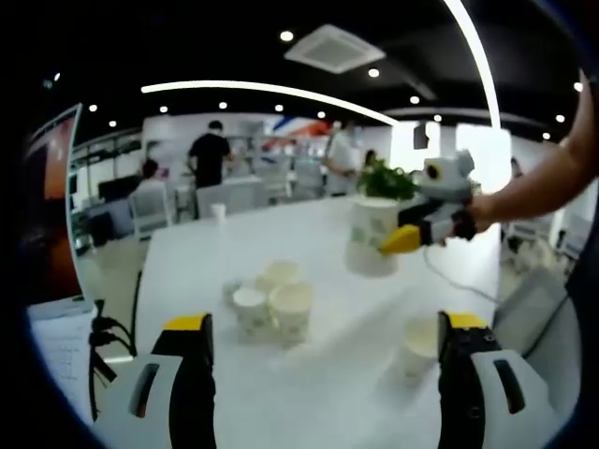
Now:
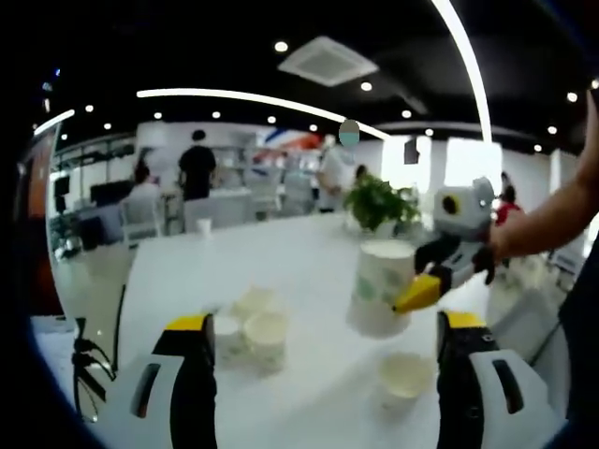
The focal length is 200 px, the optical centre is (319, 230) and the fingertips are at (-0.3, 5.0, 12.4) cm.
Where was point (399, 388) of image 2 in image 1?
[423, 348]
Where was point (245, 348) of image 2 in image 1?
[269, 320]
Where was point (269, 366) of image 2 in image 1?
[292, 337]
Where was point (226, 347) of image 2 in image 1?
[250, 319]
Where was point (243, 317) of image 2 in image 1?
[267, 289]
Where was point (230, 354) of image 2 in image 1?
[253, 327]
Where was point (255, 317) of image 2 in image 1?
[279, 289]
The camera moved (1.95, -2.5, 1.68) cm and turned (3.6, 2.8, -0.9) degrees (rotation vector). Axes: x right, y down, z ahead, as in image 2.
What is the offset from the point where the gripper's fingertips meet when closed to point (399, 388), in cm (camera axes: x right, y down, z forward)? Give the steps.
In image 1: (423, 348)
Lens distortion: too large to triangulate
Depth by eye: about 15.7 cm
Right of the camera: about 8.9 cm
Down from the camera: about 17.7 cm
Offset = (right, down, depth) - fingertips = (8.9, 17.7, 15.7) - (-0.3, 5.0, 12.4) = (9.2, 12.7, 3.3) cm
Is that point where the fingertips would close? no
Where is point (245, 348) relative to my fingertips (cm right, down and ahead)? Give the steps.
In image 1: (269, 320)
Lens distortion: too large to triangulate
Depth by eye: about 26.0 cm
Right of the camera: about -11.6 cm
Down from the camera: about 18.7 cm
Offset = (right, down, depth) - fingertips = (-11.6, 18.7, 26.0) - (-0.3, 5.0, 12.4) = (-11.3, 13.7, 13.6) cm
Is that point where the fingertips would close? no
